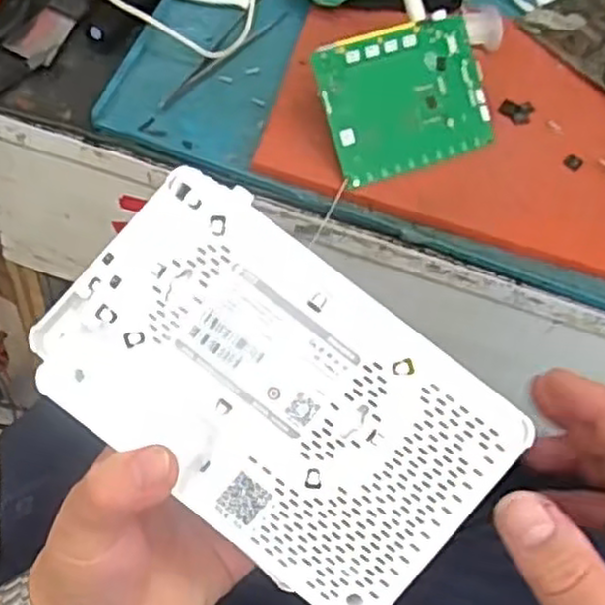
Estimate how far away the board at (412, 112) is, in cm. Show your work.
Edges: (325, 121), (481, 75)
Actual span: about 10.0 cm
Apparent span = sqrt((481 - 325)^2 + (121 - 75)^2) = 163 px
Focal length: about 730 px
Depth = focal length * actual span / apparent span = 730 * 10.0 / 163 = 44.8 cm
